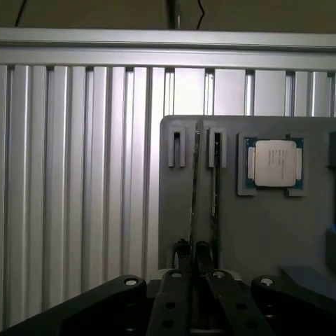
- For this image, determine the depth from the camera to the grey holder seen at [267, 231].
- It's 26.0 cm away.
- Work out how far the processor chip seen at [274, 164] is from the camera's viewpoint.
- I'd estimate 24.7 cm.
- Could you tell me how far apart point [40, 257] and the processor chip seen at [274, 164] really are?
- Estimated: 24.3 cm.
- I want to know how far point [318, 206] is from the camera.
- Approximately 25.9 cm.
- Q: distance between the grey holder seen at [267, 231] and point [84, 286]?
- Close to 18.8 cm.
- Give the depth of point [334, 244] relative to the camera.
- That's 24.5 cm.
